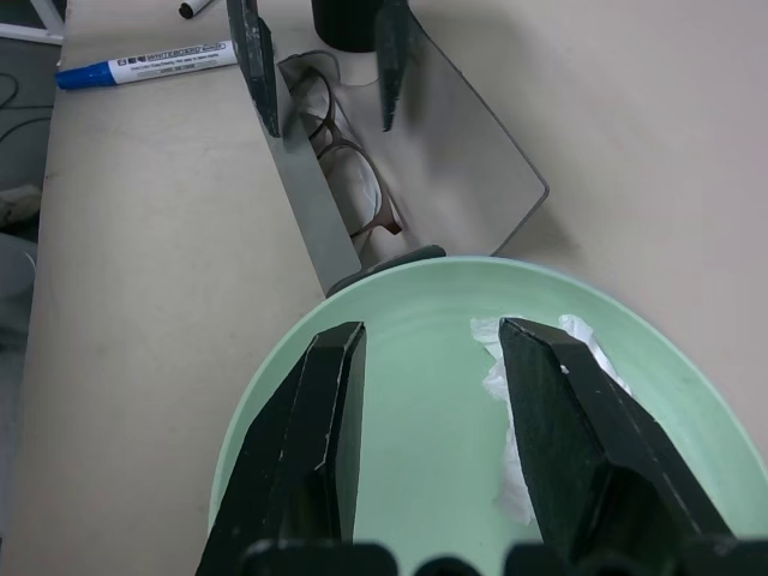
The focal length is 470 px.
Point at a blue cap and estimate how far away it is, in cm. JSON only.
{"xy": [94, 75], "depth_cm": 25.1}
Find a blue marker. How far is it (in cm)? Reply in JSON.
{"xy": [183, 60], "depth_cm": 26.1}
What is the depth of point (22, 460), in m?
0.163
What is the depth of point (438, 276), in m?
0.186
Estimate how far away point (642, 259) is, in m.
0.221
